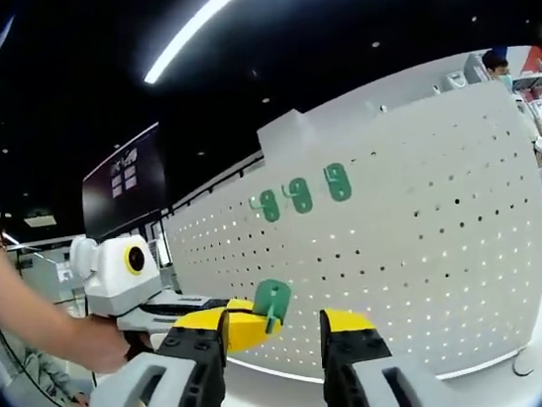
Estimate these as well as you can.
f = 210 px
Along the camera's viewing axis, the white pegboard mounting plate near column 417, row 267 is 7.2 inches out.
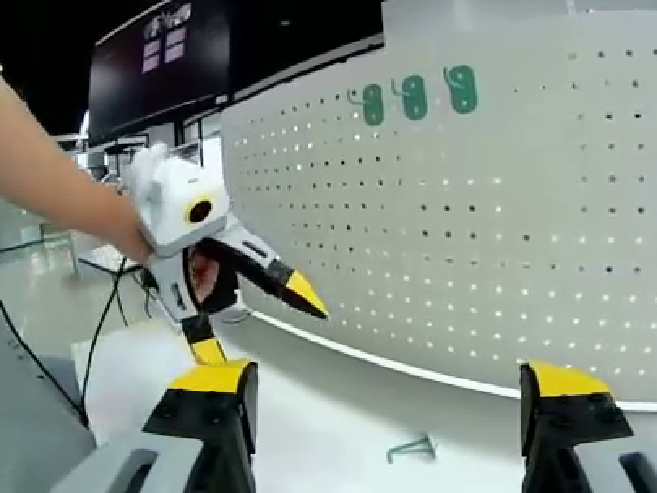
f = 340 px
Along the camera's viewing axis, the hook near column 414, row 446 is 10.8 inches out.
